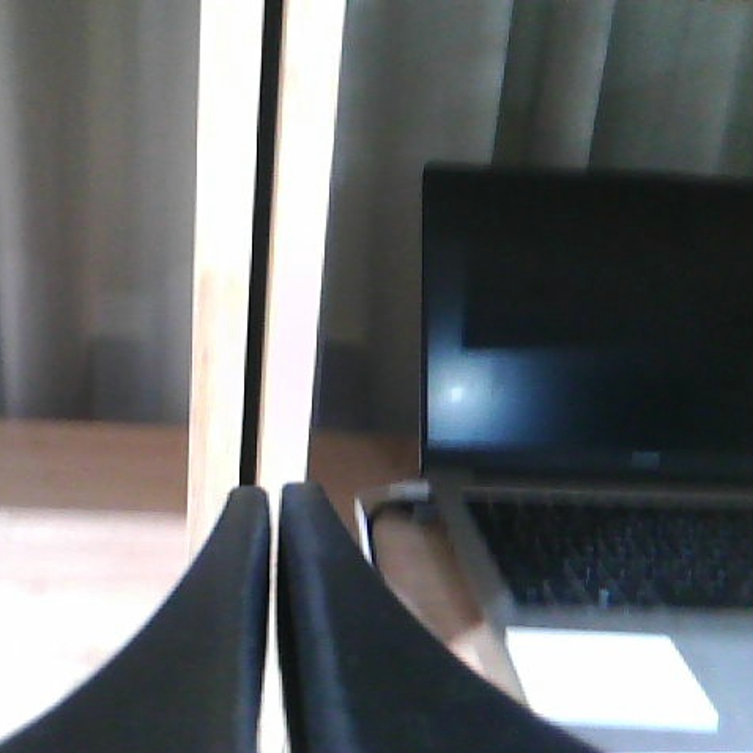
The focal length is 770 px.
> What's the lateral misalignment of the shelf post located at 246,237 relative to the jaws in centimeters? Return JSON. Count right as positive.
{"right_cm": -0.5}
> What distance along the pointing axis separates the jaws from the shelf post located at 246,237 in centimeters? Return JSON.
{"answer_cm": 13.7}
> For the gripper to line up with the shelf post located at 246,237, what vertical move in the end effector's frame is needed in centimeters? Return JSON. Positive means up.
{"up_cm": 1.4}
